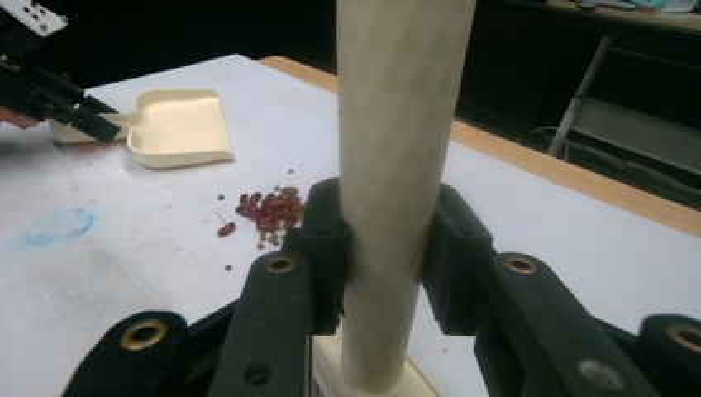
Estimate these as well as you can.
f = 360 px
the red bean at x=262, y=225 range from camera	32 centimetres
